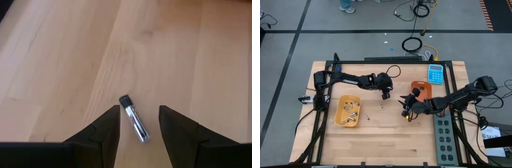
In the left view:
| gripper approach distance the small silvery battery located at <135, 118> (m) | 0.019 |
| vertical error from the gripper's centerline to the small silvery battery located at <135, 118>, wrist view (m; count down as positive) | 0.018 |
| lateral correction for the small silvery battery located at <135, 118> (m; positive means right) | -0.004 |
